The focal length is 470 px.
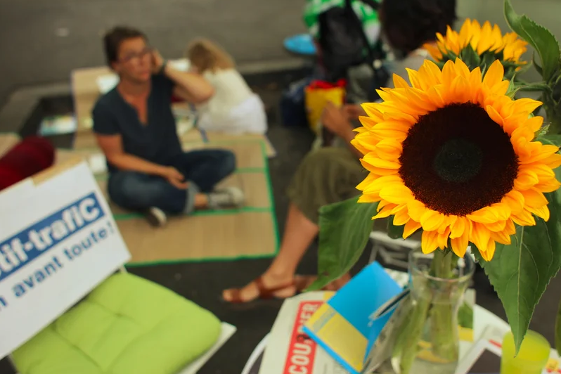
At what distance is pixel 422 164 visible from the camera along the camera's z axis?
1.63 feet

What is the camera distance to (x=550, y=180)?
42cm

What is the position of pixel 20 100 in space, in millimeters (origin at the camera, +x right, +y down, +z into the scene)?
(-1803, -602, 3312)

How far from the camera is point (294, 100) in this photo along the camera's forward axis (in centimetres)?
296

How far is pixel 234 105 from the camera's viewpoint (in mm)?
2769

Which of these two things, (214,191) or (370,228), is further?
(214,191)

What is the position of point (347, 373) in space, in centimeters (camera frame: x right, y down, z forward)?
(12, 33, 83)

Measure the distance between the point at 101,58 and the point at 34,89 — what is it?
0.85 meters

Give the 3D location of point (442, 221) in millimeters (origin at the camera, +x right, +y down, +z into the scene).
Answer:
(161, 35, 459)

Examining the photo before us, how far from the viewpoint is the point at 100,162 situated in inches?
104

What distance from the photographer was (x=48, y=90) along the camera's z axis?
3426 mm

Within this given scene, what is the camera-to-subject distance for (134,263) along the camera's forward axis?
1922mm

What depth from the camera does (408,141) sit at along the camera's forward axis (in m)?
0.49

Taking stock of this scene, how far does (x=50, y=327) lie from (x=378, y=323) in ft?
2.59

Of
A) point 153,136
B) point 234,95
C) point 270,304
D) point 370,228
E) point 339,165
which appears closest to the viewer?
point 370,228

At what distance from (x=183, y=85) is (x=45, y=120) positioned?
171cm

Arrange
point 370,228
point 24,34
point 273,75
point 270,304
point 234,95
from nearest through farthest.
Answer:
point 370,228
point 270,304
point 234,95
point 273,75
point 24,34

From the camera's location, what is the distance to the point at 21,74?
12.6 ft

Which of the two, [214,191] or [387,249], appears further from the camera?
[214,191]

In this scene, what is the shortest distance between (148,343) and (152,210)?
1.15m

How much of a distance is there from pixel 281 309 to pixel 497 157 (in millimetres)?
633

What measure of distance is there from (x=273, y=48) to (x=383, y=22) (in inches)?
110

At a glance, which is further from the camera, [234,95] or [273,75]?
[273,75]
